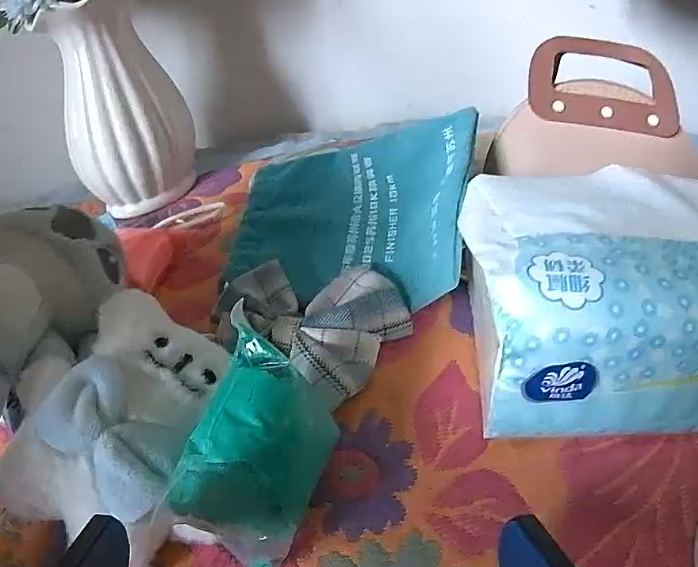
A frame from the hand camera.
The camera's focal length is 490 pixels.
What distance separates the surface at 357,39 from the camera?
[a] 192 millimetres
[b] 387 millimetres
[b]
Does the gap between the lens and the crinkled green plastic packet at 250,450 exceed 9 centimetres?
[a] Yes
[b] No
[a]
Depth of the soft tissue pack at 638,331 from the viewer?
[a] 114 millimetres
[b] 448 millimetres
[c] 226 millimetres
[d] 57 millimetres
[a]
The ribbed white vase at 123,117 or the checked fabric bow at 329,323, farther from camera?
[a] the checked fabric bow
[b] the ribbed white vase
[b]
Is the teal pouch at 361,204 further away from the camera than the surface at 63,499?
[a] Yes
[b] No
[a]
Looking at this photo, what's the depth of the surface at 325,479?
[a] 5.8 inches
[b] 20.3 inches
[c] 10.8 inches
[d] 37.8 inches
[a]
